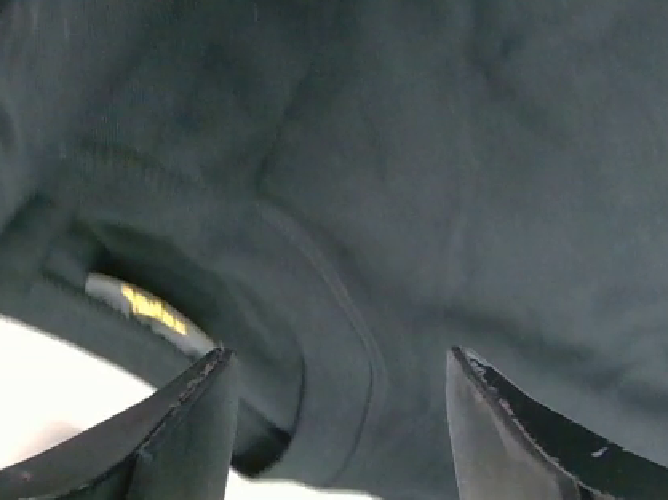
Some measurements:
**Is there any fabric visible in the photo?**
Yes, fabric is visible in the photo.

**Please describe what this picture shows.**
The picture shows a close view of a dark garment with a curved, collar-like seam and a tag bearing yellow markings, lying on a white surface, with two dark gripper fingers at the bottom edge.

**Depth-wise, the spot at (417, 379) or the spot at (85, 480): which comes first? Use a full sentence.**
Of the spot at (417, 379) and the spot at (85, 480), the shallower in depth is the spot at (85, 480).

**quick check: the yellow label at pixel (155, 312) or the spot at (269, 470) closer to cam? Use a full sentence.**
The nearer to the camera, of the yellow label at pixel (155, 312) and the spot at (269, 470), is the yellow label at pixel (155, 312).

